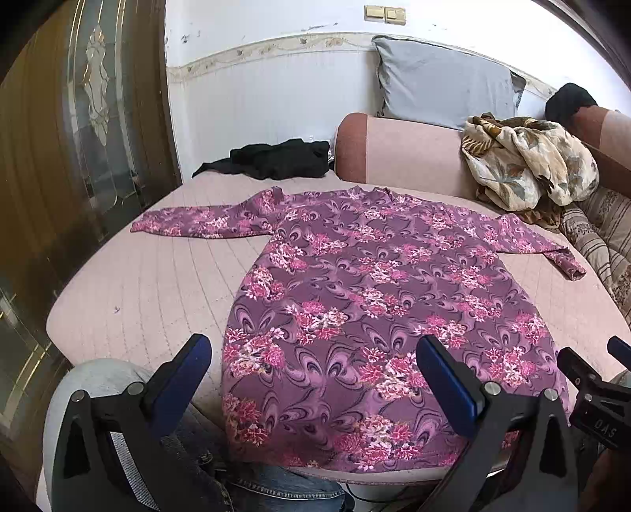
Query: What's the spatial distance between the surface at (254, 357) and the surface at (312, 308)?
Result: About 4 inches.
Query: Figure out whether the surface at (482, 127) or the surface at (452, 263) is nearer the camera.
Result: The surface at (452, 263).
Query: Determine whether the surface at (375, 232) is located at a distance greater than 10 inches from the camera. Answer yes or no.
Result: Yes.
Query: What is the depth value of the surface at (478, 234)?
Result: About 17 inches.
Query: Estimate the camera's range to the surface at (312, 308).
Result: About 10 inches.
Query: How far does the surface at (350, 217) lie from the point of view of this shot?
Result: About 18 inches.
